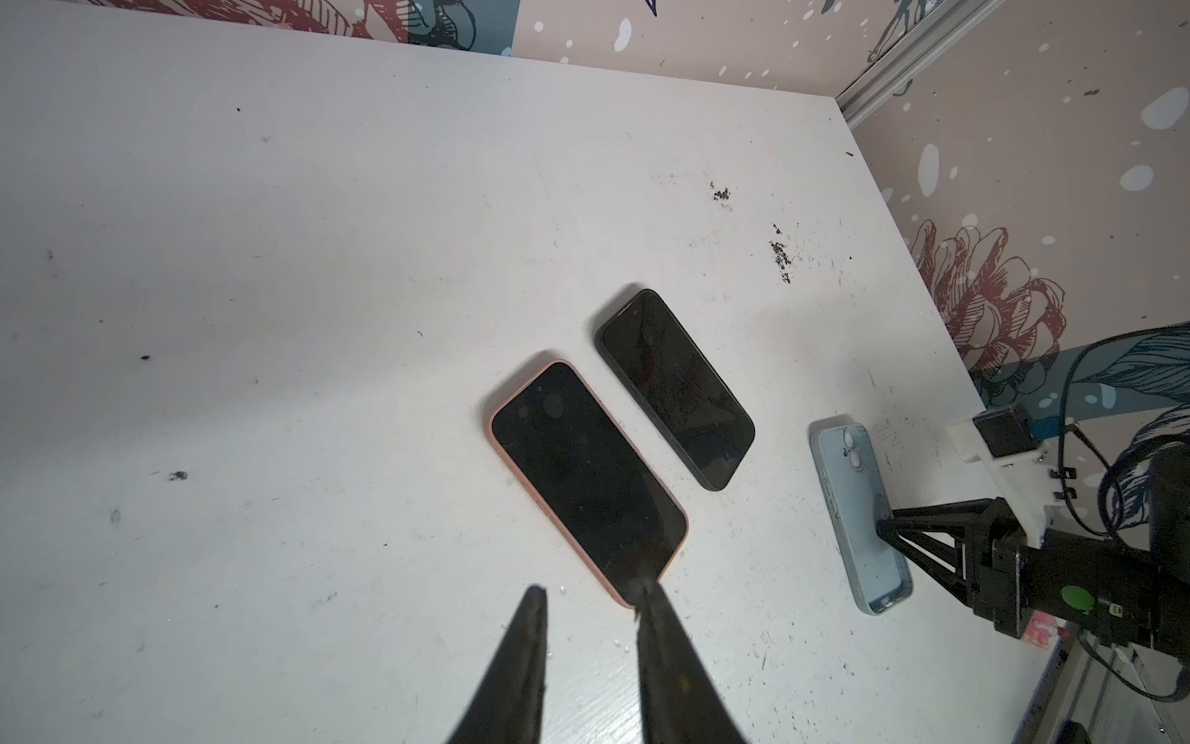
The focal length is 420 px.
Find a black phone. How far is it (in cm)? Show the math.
Location: (646, 347)
Endpoints: (619, 310), (738, 465)
Apparent span = sqrt((738 - 619)^2 + (465 - 310)^2) = 195 px
Physical span: about 14.9 cm
Depth = focal length * physical span / apparent span = 420 * 14.9 / 195 = 32.1 cm
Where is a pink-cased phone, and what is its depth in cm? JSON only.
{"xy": [539, 370], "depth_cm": 29.1}
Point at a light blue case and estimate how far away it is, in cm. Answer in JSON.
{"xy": [840, 445], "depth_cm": 40.5}
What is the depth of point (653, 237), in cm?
37.7
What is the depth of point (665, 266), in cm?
37.3
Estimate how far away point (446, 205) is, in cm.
29.6
